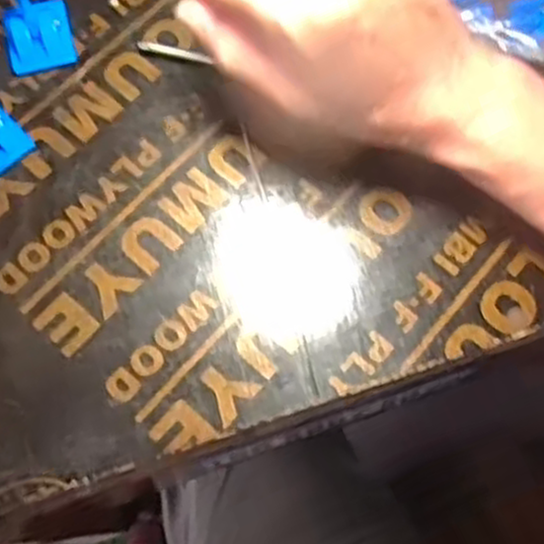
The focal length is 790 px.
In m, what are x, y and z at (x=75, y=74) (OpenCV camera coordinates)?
(-0.112, -0.113, 0.458)

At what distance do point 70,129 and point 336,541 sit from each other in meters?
0.354

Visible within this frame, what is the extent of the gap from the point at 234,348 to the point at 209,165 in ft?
0.335

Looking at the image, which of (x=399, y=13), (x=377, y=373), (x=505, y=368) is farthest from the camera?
(x=505, y=368)

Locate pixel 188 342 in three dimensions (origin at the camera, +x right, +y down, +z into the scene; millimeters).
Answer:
(-41, 34, 403)

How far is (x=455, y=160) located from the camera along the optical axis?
36.9 cm

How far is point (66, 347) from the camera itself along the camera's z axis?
407mm

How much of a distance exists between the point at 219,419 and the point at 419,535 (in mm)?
363

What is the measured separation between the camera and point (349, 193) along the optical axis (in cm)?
42.6

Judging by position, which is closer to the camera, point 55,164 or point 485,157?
point 485,157

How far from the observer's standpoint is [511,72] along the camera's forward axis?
366 millimetres

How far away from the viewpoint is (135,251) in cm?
42.2

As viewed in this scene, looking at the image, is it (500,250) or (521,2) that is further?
(521,2)

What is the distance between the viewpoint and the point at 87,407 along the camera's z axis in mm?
395

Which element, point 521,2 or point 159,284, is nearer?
point 159,284

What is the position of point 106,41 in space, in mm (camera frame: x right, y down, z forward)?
(-96, -134, 465)

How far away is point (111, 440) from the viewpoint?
389 mm

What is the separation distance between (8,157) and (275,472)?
30.5 centimetres

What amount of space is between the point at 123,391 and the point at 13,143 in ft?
0.487

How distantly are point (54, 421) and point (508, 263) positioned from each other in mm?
238

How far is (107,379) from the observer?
0.399 metres

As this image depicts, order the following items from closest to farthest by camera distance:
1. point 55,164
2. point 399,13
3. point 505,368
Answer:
point 399,13 < point 55,164 < point 505,368

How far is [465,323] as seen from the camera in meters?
0.399
